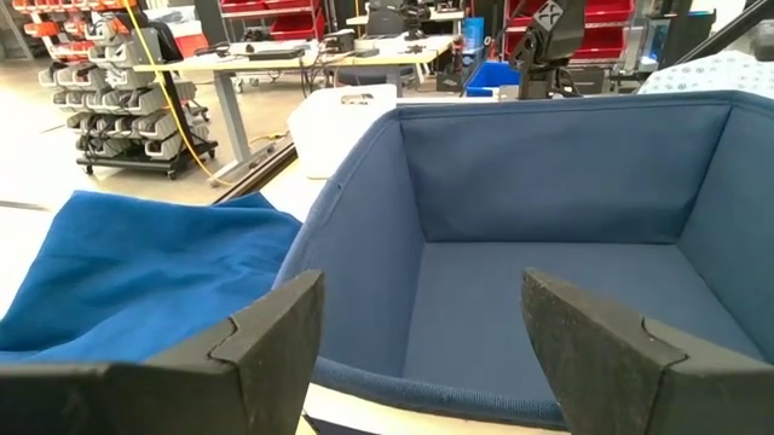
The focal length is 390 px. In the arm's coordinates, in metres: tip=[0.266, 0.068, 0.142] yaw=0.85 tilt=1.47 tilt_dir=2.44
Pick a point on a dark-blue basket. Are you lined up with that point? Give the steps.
Dark-blue basket: pixel (546, 242)
Going straight down, the gripper lands at: (435, 394)
Error right in the image ≈ 0.120 m
Error up in the image ≈ 0.230 m
Image right, in the arm's axes = (cos(yaw), sin(yaw)) = (cos(0.85), sin(0.85)) = (0.660, 0.751)
Image up, in the arm's axes = (-sin(yaw), cos(yaw)) = (-0.751, 0.660)
Move = error right × image right + error up × image up = 0.120 × (0.660, 0.751) + 0.230 × (-0.751, 0.660) = (-0.094, 0.242) m
Target = tip + move = (0.266, 0.068) + (-0.094, 0.242) = (0.172, 0.310) m
Distance to move = √((-0.094)² + 0.242²) = 0.260 m
Lined up (within 0.02 m)? 0.260 ≥ 0.02, so no
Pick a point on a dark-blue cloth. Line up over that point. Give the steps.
Dark-blue cloth: pixel (144, 266)
Going straight down, the gripper lands at: (435, 394)
Error right in the image ≈ -0.197 m
Error up in the image ≈ 0.146 m
Image right, in the arm's axes = (cos(yaw), sin(yaw)) = (cos(0.85), sin(0.85)) = (0.660, 0.751)
Image up, in the arm's axes = (-sin(yaw), cos(yaw)) = (-0.751, 0.660)
Move = error right × image right + error up × image up = -0.197 × (0.660, 0.751) + 0.146 × (-0.751, 0.660) = (-0.240, -0.052) m
Target = tip + move = (0.266, 0.068) + (-0.240, -0.052) = (0.026, 0.016) m
Distance to move = √((-0.240)² + (-0.052)²) = 0.246 m
Lined up to begin with (within 0.02 m)? 0.246 ≥ 0.02, so no
